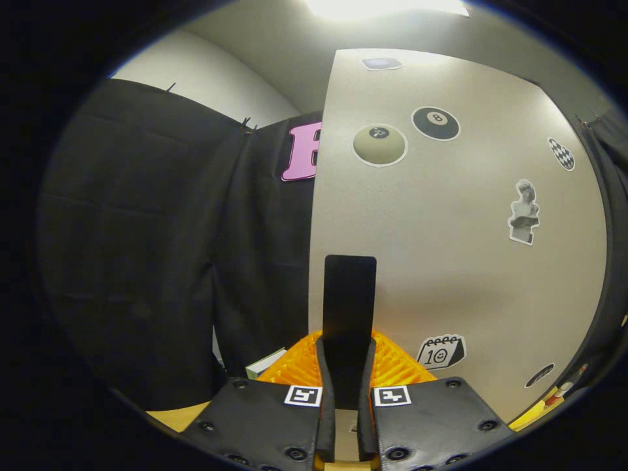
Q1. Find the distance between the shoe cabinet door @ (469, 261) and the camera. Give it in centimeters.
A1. Approx. 14.3 centimetres.

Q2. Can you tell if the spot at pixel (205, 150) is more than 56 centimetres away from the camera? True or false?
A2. True.

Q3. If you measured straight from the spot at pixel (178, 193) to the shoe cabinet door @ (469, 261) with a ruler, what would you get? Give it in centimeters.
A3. Approx. 85.9 centimetres.

